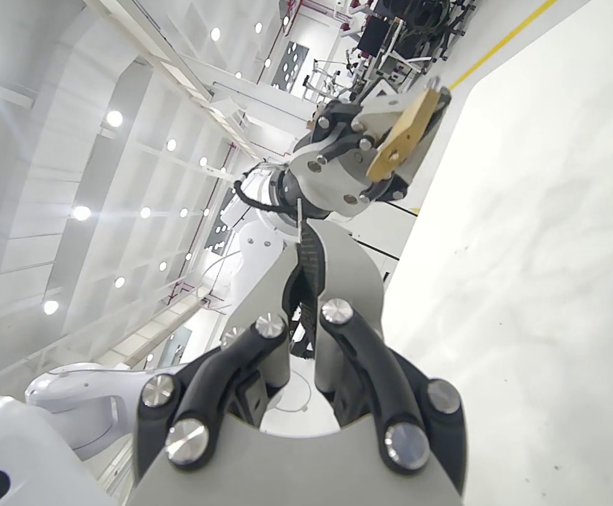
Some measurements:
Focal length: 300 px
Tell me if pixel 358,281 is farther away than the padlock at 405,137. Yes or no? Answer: No
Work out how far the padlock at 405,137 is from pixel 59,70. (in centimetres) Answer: 386.0 centimetres
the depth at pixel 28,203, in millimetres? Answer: 2797 millimetres
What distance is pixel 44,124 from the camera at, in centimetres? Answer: 260.6 centimetres
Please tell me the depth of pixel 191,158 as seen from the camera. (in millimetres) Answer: 5545 millimetres
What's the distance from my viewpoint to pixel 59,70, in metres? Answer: 2.547 metres
